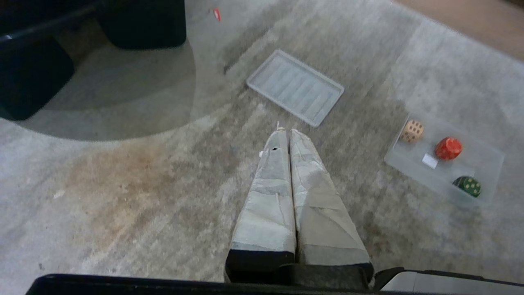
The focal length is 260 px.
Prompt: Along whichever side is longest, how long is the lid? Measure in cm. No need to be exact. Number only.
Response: 28

